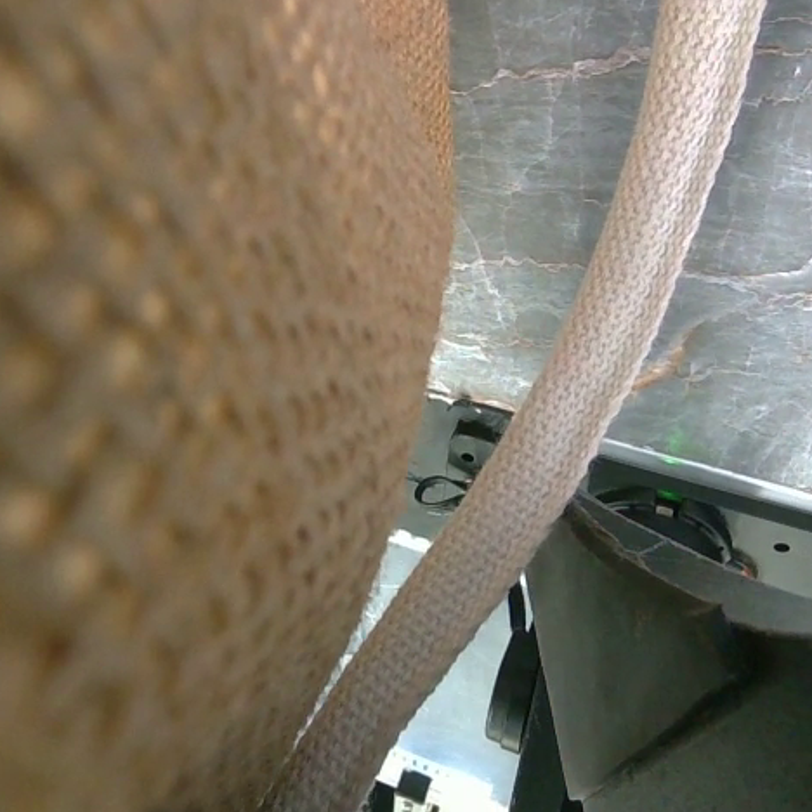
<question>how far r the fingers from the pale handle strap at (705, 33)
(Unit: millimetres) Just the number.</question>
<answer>101</answer>
